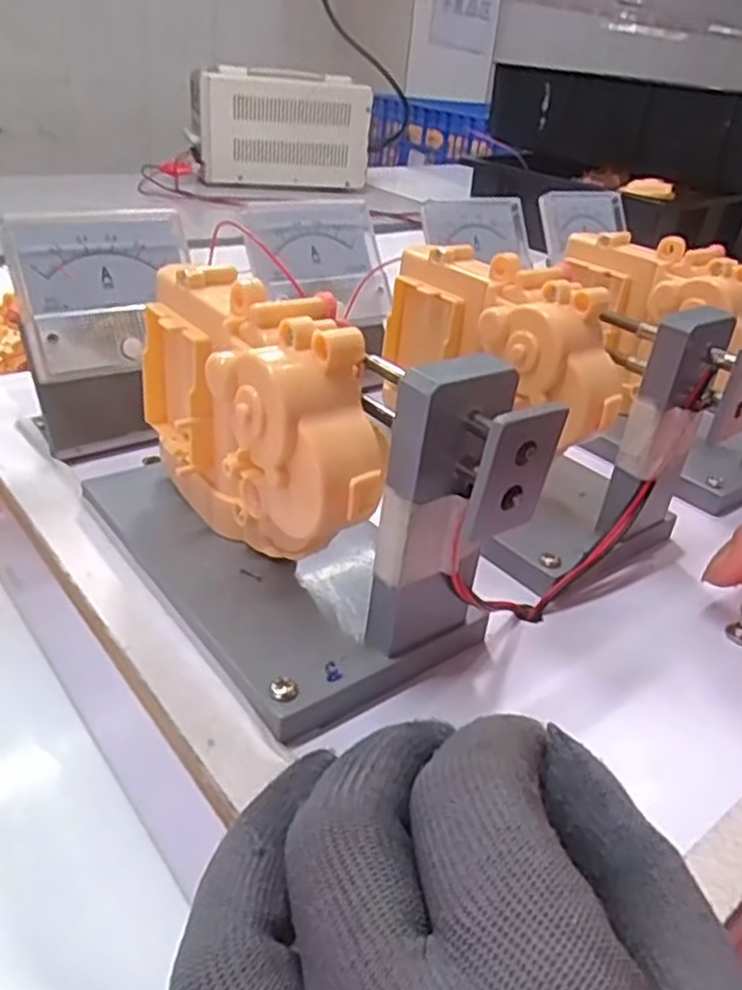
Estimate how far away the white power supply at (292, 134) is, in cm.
115.3
